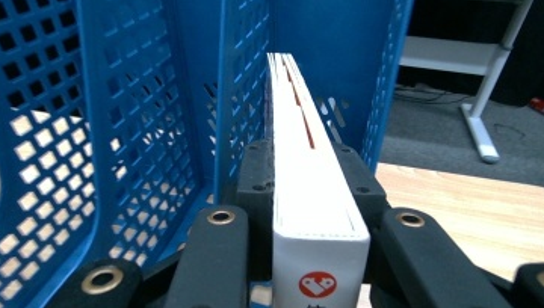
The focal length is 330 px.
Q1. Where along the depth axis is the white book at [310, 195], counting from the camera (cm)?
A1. 7.6 cm

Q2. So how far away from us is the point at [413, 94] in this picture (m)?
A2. 1.876 m

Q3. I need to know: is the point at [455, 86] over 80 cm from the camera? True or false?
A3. True

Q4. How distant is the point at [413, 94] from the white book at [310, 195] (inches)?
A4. 78.7 in

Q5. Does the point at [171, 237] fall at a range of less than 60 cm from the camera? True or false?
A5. True

